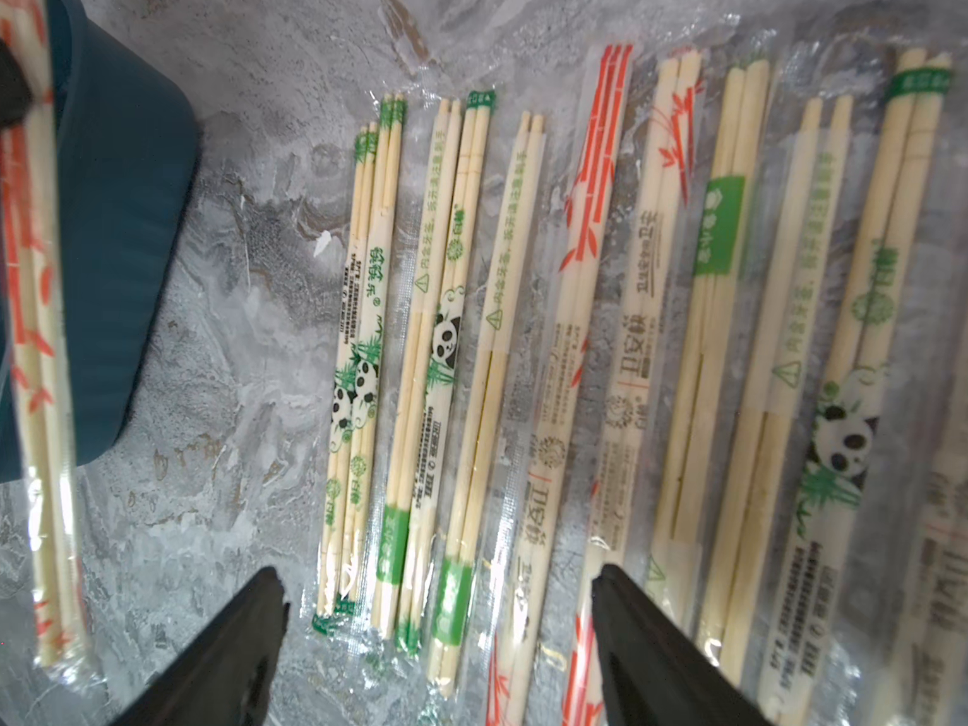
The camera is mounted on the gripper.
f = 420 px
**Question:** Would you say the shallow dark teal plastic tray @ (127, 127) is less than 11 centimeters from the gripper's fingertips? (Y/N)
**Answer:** N

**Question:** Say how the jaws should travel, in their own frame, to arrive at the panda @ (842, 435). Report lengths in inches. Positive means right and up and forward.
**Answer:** +4.0, +0.8, +1.1

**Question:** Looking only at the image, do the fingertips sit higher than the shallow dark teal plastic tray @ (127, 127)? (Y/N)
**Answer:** N

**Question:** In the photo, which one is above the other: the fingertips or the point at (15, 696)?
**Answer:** the fingertips

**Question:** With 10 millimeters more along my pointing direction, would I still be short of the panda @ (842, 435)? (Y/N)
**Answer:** Y

